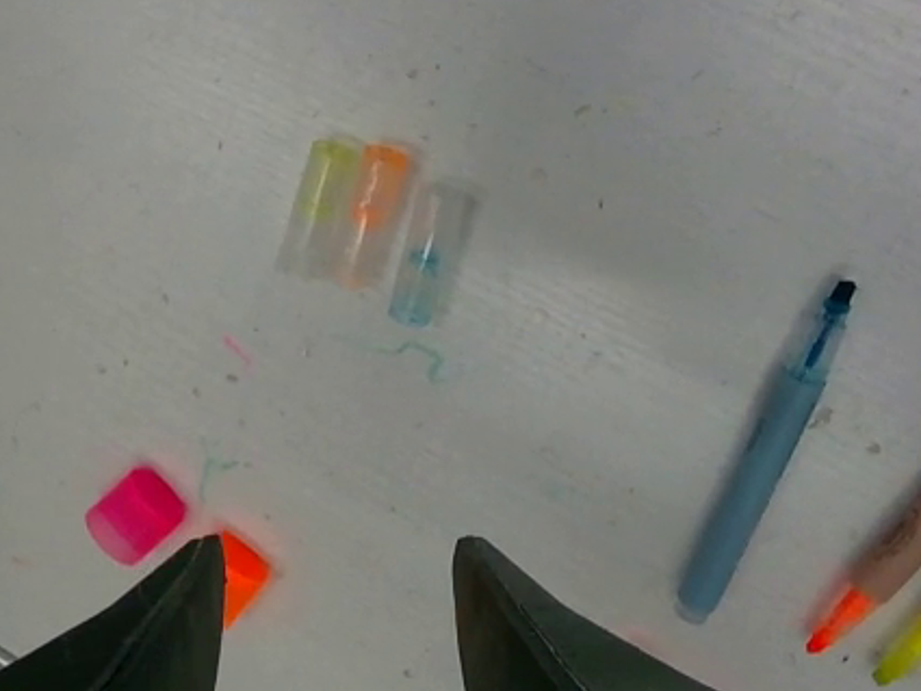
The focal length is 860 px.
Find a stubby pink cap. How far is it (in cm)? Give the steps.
Position in the image: (133, 518)
Endpoints: (102, 549), (168, 483)
Span in the image = sqrt((168 - 102)^2 + (549 - 483)^2) = 93 px
Real span ≈ 3.4 cm
Distance = focal length * real span / span in the image = 860 * 3.4 / 93 = 31.4 cm
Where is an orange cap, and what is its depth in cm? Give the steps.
Position in the image: (854, 605)
Endpoints: (808, 652), (865, 595)
Span in the image = sqrt((865 - 808)^2 + (652 - 595)^2) = 81 px
Real span ≈ 2.3 cm
Distance = focal length * real span / span in the image = 860 * 2.3 / 81 = 24.4 cm
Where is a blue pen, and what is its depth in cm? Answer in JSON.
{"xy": [744, 501], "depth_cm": 22.6}
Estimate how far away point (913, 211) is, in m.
0.19
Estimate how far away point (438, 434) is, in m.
0.26
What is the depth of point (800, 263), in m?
0.21
